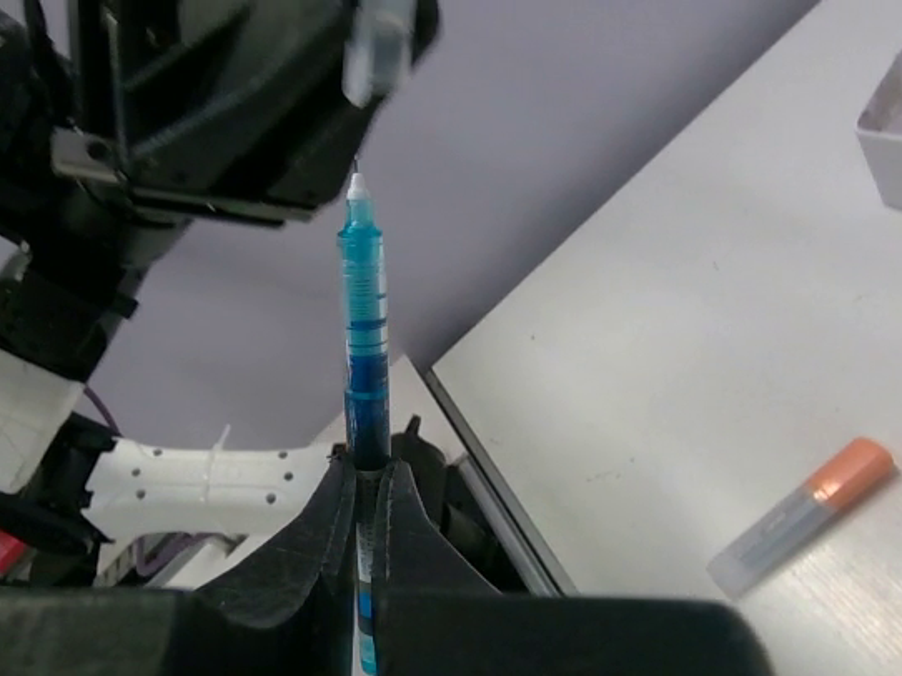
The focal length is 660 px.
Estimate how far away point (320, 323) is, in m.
0.70
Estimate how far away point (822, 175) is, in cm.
50.5
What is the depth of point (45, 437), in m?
0.39
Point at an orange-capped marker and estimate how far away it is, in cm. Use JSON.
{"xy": [861, 467], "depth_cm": 35.7}
